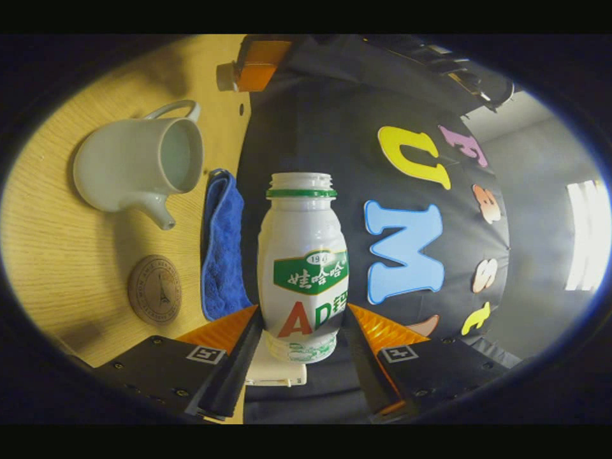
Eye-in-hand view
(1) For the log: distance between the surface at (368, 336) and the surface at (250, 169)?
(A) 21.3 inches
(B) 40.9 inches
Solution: A
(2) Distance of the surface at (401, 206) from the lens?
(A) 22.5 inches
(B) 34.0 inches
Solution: A
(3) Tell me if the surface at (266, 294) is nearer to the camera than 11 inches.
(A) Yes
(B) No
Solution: A
